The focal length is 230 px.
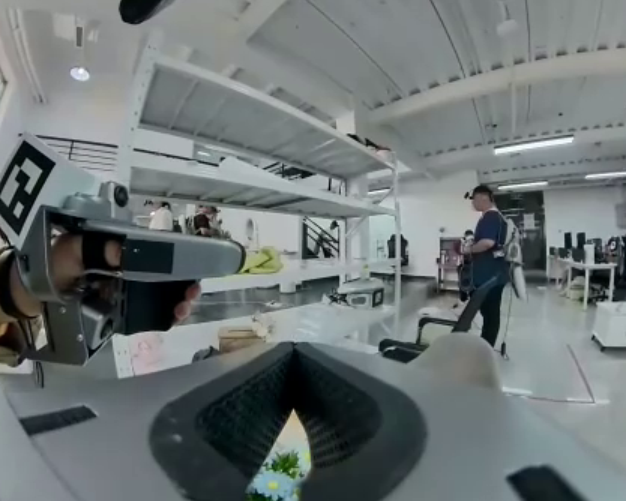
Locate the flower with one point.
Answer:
(275, 494)

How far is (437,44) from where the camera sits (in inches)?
57.13

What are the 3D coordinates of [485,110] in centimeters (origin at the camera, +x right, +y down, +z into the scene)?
(237.6, -182.3, 234.0)

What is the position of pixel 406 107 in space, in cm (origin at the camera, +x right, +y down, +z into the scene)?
(116.1, -170.8, 235.4)

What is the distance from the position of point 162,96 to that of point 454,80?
279.5 cm

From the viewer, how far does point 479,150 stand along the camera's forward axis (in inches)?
134.86

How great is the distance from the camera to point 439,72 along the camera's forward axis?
6.004ft

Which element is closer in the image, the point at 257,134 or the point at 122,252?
the point at 122,252

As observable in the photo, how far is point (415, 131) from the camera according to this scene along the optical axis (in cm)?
315.3

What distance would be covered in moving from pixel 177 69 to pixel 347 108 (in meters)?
2.10

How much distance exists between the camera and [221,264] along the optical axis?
13.8 cm

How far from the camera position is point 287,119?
1.12 metres

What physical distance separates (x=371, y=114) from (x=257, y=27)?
1.92 m

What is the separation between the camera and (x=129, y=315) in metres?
0.14

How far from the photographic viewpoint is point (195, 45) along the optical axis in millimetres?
1150

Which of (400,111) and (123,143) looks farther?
(400,111)

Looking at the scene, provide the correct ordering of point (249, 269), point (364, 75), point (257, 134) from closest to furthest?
point (249, 269)
point (257, 134)
point (364, 75)

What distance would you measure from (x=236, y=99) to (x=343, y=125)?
1796 millimetres
